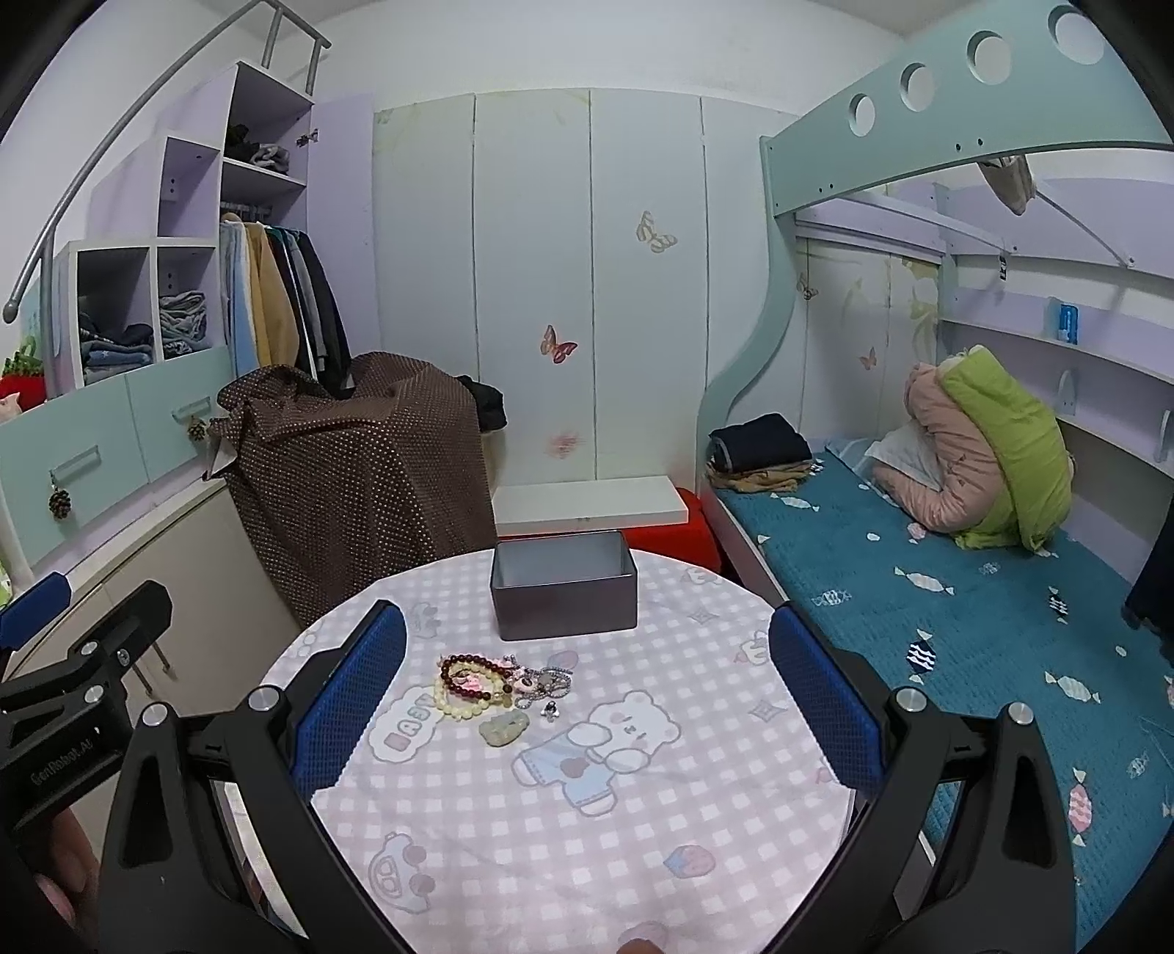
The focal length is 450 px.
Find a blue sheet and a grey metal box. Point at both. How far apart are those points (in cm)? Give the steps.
Blue sheet: at (841, 561), depth ≈ 98.9 cm
Grey metal box: at (572, 584), depth ≈ 42.4 cm
Gap in the image plane ≈ 65.8 cm
Depth gap = 98.9 - 42.4 = 56.5 cm
Straight-line distance = √(gap in the image plane² + depth gap²) = √(65.8² + 56.5²) = 86.7 cm
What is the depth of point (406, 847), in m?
0.220
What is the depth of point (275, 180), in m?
0.957
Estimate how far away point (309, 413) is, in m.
0.862
